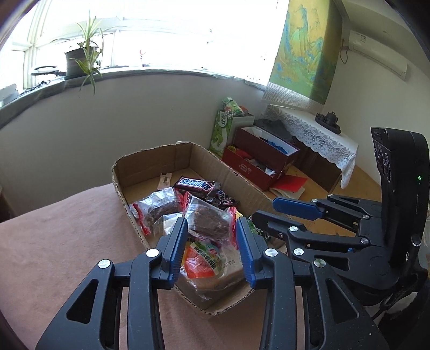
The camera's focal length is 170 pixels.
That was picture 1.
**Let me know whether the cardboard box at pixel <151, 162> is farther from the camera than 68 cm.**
no

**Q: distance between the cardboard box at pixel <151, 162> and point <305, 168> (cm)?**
133.0 cm

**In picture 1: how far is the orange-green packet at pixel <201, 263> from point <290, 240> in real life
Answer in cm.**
8.4 cm

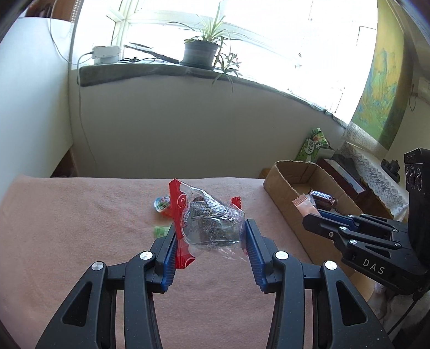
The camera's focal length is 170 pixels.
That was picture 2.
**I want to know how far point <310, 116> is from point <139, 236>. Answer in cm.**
94.9 cm

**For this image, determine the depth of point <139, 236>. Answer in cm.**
20.5 cm

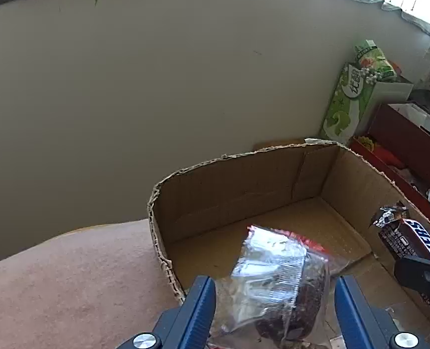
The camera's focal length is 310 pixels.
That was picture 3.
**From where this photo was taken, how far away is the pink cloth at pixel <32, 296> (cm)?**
18.2 cm

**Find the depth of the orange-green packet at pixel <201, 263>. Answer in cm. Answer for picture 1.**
14.2 cm

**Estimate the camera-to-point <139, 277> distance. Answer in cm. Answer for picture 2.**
5.8 cm

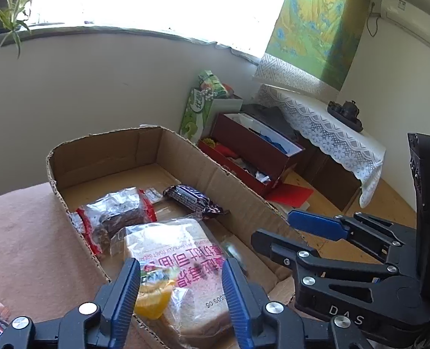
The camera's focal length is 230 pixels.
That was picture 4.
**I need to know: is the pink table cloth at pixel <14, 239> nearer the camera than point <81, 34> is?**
yes

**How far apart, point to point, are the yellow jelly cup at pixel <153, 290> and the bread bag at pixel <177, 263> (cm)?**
3.7 cm

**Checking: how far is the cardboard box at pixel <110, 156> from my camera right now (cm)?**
28.1 cm

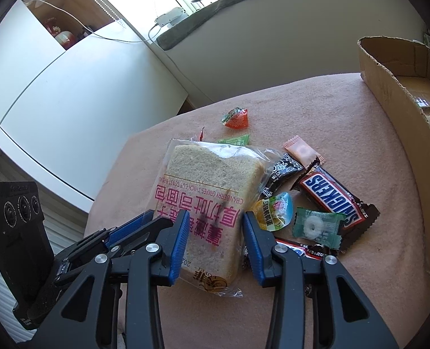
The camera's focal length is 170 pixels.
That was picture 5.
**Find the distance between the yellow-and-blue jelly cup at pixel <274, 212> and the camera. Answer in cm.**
13.0 cm

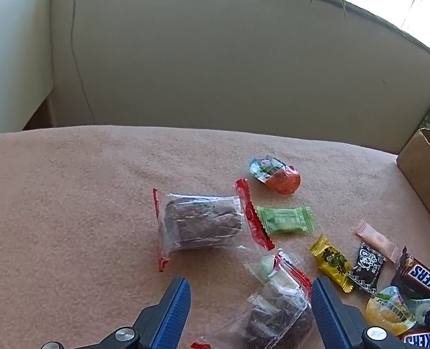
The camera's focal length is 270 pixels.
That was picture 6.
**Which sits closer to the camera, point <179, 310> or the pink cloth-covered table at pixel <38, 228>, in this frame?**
point <179, 310>

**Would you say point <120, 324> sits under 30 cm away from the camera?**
yes

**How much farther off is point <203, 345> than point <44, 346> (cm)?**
5.8 cm

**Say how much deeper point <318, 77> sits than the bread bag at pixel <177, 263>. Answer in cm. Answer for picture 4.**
130.5 cm

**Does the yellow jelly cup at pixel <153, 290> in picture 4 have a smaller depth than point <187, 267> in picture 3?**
yes

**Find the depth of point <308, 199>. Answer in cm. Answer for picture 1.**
77.8 cm

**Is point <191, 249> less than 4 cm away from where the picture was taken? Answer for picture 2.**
no

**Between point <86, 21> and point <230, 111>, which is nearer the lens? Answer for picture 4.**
point <86, 21>

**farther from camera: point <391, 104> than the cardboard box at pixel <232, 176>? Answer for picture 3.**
yes

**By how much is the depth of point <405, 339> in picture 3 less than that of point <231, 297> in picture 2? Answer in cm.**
10.4 cm

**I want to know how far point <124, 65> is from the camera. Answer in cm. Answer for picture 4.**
61.5 cm

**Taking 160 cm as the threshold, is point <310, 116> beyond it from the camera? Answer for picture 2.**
no

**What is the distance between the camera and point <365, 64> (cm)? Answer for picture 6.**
62.4 cm

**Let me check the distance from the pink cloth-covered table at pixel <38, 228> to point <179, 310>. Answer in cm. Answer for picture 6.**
13.7 cm

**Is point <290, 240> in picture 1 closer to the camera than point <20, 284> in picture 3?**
yes

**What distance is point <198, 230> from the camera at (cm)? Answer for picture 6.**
15.2 cm

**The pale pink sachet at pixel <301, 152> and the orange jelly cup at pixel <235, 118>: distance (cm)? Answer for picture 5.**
10.5 cm

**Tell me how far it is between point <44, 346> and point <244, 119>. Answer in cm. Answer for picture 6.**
71.0 cm

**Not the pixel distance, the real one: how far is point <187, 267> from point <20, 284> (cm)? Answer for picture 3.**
13.4 cm

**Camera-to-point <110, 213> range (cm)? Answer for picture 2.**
21.8 cm

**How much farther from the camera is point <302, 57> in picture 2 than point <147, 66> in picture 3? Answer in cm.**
69.1 cm

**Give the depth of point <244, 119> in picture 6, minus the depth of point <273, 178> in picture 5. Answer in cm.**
57.0 cm

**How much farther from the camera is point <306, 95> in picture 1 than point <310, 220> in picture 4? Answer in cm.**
106.6 cm

